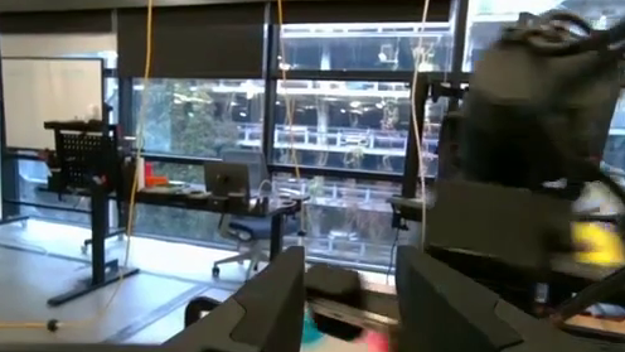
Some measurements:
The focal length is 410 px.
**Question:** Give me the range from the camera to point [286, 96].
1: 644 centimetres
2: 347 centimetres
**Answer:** 2

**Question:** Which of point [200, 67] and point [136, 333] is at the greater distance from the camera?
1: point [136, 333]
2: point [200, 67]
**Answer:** 2

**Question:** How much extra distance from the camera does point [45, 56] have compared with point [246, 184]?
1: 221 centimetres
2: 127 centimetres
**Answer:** 2

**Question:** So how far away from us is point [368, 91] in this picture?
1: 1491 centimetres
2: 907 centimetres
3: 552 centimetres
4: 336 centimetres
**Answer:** 4

